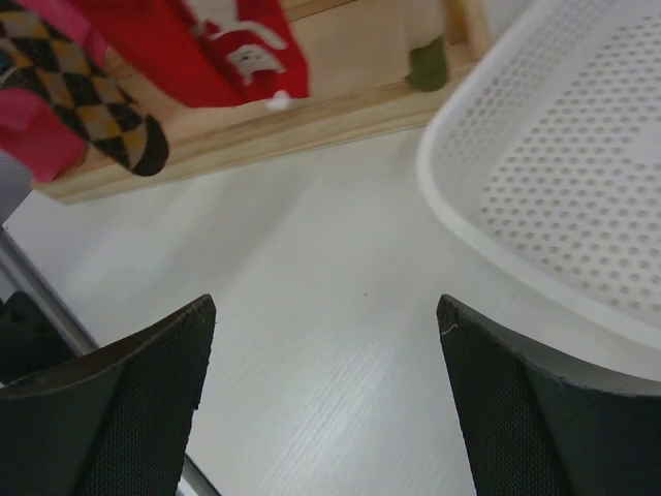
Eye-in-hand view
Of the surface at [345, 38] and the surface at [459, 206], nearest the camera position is the surface at [459, 206].
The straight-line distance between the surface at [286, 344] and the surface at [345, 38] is three hundred seventy-two millimetres.
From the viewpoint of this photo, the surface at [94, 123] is two hundred eighty-five millimetres away.
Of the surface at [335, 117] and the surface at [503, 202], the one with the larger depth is the surface at [335, 117].
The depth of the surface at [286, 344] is three hundred sixty-five millimetres.
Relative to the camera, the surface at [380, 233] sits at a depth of three hundred seventy-seven millimetres.
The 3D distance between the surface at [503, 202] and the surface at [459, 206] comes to thirty-eight millimetres.
